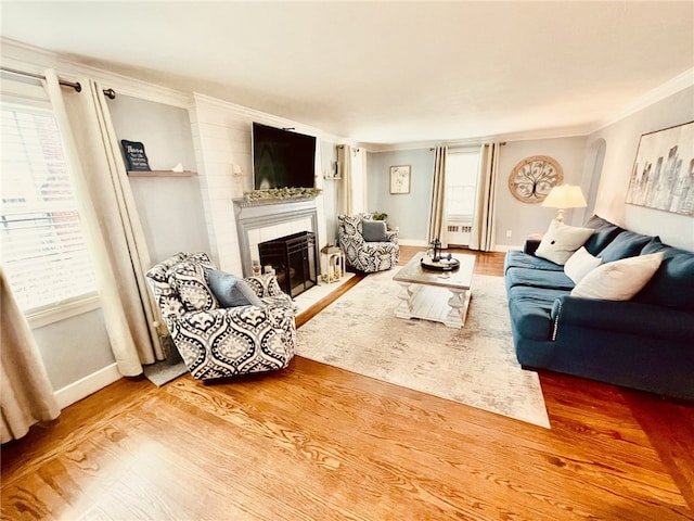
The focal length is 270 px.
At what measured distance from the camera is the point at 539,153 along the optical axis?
510cm

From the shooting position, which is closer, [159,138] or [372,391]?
[372,391]

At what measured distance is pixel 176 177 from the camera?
2527mm

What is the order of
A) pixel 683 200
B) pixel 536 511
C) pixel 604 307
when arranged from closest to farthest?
pixel 536 511, pixel 604 307, pixel 683 200

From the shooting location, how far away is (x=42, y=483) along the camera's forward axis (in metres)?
1.45

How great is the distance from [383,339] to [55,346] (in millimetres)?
2512

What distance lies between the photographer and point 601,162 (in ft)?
14.2

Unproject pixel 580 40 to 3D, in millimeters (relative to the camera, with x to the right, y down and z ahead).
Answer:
(1444, -1357, 1697)

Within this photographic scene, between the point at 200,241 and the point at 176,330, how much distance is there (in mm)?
1109

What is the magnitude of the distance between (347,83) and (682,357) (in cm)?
303

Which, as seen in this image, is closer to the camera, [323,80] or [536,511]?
[536,511]

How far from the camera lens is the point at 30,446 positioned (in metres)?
1.67

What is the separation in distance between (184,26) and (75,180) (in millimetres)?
1258

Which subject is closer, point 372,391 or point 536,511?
point 536,511

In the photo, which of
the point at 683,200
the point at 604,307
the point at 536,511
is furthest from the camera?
the point at 683,200

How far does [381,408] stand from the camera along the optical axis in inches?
72.6

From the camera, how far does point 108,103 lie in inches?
82.2

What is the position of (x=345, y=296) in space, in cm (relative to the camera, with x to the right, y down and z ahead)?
(-2, 49, 369)

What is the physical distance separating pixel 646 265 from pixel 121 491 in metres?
3.35

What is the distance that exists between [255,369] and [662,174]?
157 inches

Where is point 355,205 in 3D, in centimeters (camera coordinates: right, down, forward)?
(18, -118, 592)

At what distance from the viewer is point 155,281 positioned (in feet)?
6.57

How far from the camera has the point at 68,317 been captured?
6.46 feet
